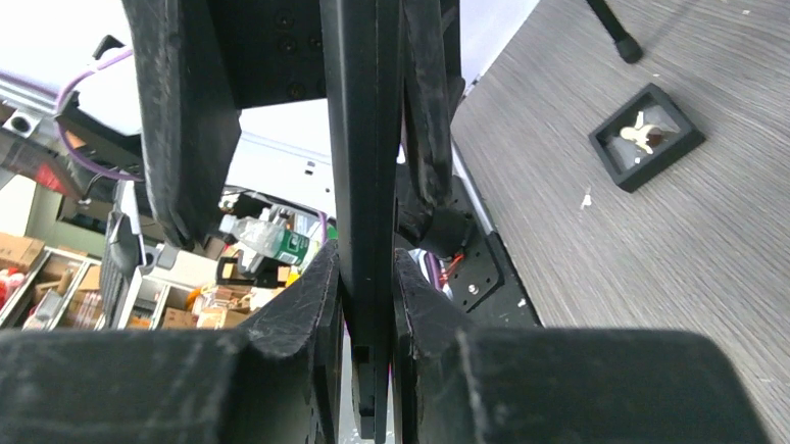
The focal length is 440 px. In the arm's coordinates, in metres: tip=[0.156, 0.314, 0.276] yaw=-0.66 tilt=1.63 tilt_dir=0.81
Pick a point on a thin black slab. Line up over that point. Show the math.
Thin black slab: at (356, 107)
Spot straight below the gripper: (759, 415)
Offset right in the picture ≈ 0.064 m, after correcting for the viewing angle (in raw pixels, the point is left of the landing spot)
Offset up in the picture ≈ -0.033 m, after correcting for the viewing angle (in raw pixels, the point is above the landing spot)
Picture right, in the arm's axes = (cos(yaw), sin(yaw)) = (cos(-0.66), sin(-0.66)) = (0.790, -0.613)
Picture up, in the arm's axes = (-sin(yaw), cos(yaw)) = (0.613, 0.790)
Move = offset right × picture right + offset up × picture up = 0.064 × (0.790, -0.613) + (-0.033) × (0.613, 0.790) = (0.030, -0.065) m
Target = tip + move = (0.156, 0.314) + (0.030, -0.065) = (0.186, 0.249) m
Distance to move = √(0.030² + (-0.065)²) = 0.072 m
Lined up already (within 0.02 m)? 0.072 ≥ 0.02, so no
